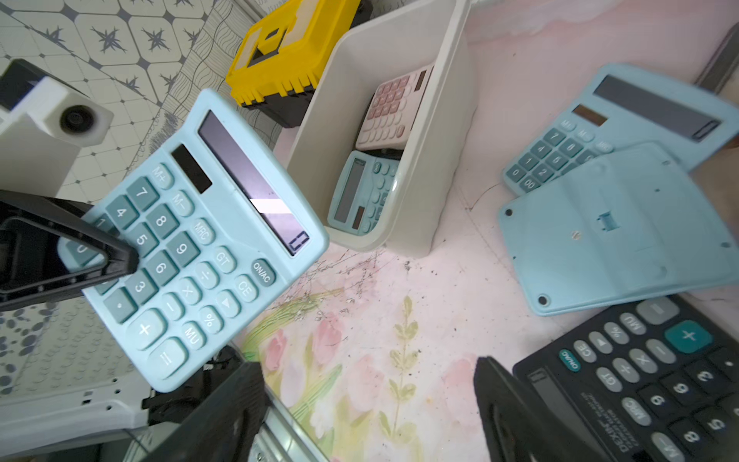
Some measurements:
Question: Looking at the picture, is the plastic calculator at column 208, row 239 down or up from the smooth plastic storage box at column 435, row 153? Just say which.
Answer: Down

Question: Moving the gripper left: does that take it away from the plastic calculator at column 208, row 239?
Answer: No

Question: Moving the gripper 7 inches ahead, are its fingertips left short of the plastic calculator at column 208, row 239?
Answer: No

